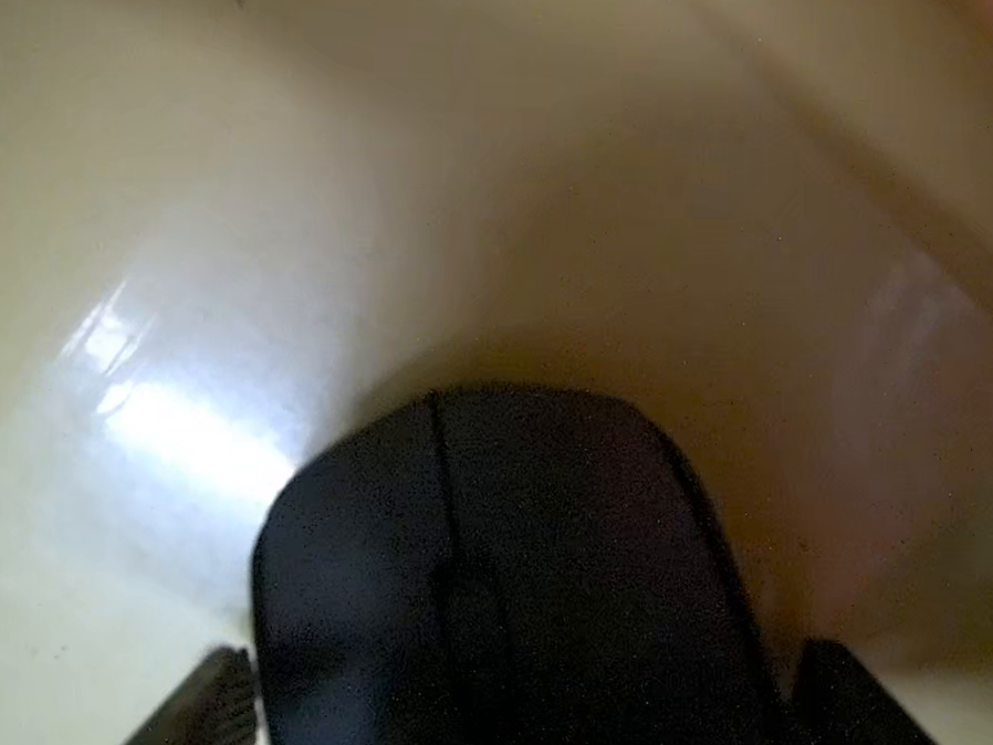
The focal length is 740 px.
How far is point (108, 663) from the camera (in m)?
0.106
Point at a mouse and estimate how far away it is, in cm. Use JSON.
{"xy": [436, 679], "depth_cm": 8.0}
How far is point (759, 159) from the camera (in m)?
0.087
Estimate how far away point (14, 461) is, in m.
0.100
